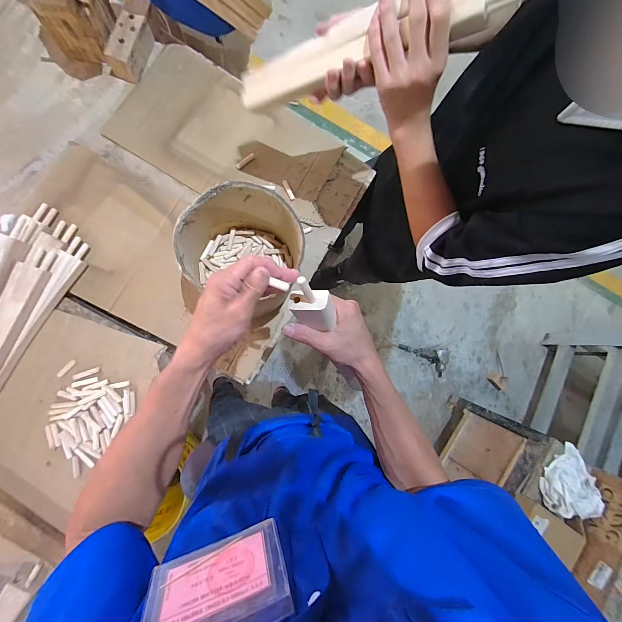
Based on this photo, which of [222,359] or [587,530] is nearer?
[222,359]

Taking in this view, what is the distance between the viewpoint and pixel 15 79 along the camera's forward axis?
66.0 cm

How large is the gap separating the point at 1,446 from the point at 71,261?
0.370m

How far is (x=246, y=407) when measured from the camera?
726 mm

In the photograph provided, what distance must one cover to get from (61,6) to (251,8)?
1.184ft

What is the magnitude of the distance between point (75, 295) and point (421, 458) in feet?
2.330

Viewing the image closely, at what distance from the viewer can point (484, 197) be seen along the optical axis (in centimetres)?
42.2

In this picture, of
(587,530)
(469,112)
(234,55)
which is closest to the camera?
(469,112)

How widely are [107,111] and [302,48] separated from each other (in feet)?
1.652

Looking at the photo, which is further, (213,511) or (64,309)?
(64,309)

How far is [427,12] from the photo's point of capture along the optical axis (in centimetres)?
33.3

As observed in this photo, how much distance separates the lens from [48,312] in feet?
1.977

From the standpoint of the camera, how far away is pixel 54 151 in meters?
0.658

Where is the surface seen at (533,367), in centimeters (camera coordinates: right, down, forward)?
(114.5, 28.9, 157.0)

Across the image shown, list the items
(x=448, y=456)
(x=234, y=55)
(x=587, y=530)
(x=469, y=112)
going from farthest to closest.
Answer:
(x=448, y=456), (x=587, y=530), (x=234, y=55), (x=469, y=112)

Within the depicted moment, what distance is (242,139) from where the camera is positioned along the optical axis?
0.707 m

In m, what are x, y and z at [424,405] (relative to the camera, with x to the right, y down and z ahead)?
(0.560, 0.466, 1.514)

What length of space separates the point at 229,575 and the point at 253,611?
0.038m

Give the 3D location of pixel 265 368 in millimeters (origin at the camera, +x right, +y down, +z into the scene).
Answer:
(-212, 268, 1435)

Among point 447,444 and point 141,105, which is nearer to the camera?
point 141,105

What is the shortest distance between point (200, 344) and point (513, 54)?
502 mm

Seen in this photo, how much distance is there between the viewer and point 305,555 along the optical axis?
24.4 centimetres

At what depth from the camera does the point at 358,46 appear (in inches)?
16.14
